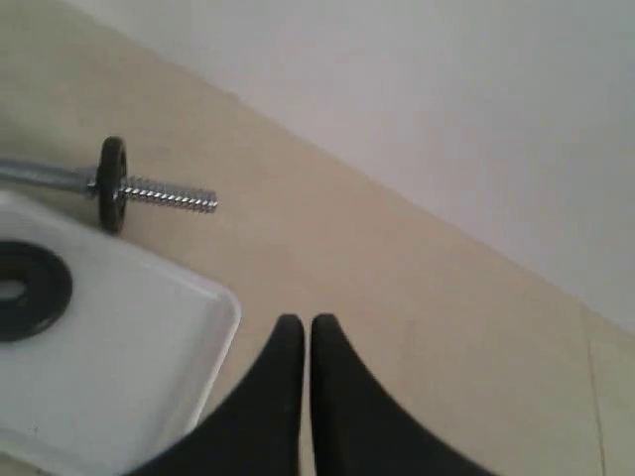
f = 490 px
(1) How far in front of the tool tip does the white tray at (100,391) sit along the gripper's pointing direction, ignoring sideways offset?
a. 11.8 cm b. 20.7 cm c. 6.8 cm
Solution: b. 20.7 cm
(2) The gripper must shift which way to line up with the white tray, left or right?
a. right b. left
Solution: b. left
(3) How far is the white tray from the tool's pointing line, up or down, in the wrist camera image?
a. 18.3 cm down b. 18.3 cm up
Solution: a. 18.3 cm down
